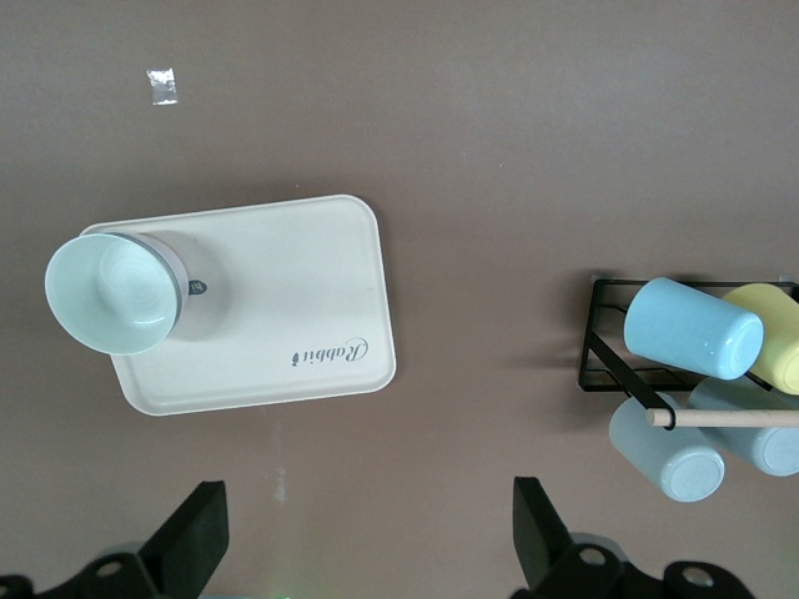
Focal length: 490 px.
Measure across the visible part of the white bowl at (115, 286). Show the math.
Actual span ≈ 12.2 cm
Edges: (45, 287), (183, 300)
Apparent span = √((183 - 45)² + (300 - 287)²) = 139 px
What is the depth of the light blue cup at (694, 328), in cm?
41.4
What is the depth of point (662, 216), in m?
0.497
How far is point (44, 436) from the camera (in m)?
0.560
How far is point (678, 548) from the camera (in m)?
0.648
